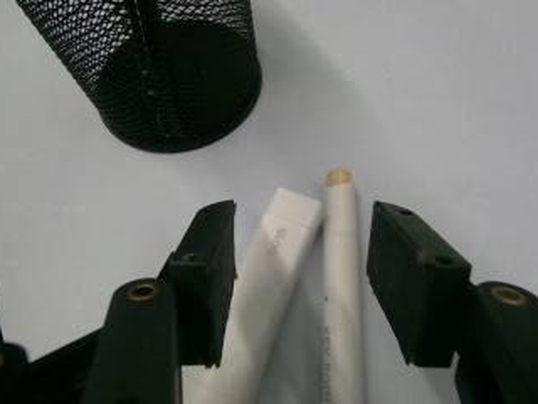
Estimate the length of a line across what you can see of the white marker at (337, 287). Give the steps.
Actual size ≈ 1.2 cm
Endpoints: (325, 287), (360, 287)
Size in the image = 360 - 325 = 35 px
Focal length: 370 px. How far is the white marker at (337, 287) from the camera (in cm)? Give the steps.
Distance = focal length · actual size / size in the image = 370 · 1.2 / 35 = 12.7 cm
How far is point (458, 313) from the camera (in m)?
0.069
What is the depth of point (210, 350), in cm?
7.3
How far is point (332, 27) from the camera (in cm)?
19.5
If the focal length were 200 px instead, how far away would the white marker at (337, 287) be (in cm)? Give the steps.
Distance = focal length · actual size / size in the image = 200 · 1.2 / 35 = 6.9 cm
